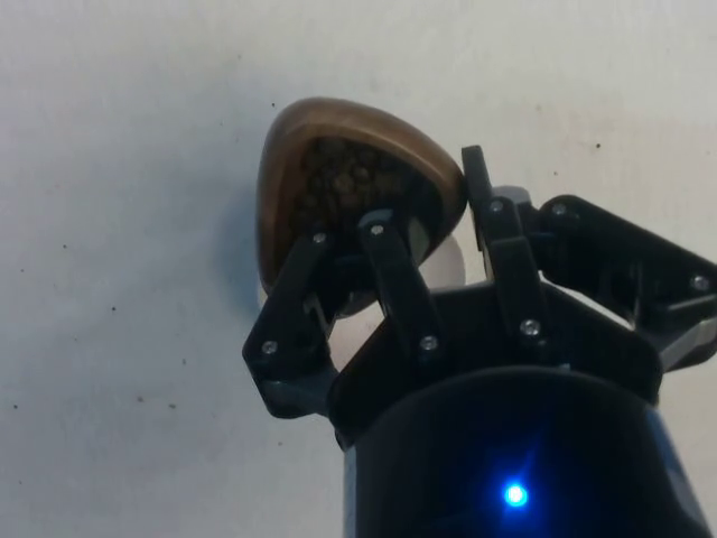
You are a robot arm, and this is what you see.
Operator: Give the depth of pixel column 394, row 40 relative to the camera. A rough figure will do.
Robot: 15 inches.
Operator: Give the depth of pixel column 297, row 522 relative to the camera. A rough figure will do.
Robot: 21 inches.
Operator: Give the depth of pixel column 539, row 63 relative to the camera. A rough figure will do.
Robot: 15 inches.
